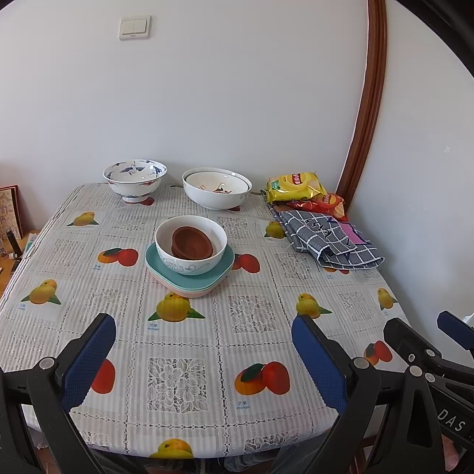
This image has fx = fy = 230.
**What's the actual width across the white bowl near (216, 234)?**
Looks like 12.0 centimetres.

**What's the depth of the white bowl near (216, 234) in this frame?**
Depth: 40.6 centimetres.

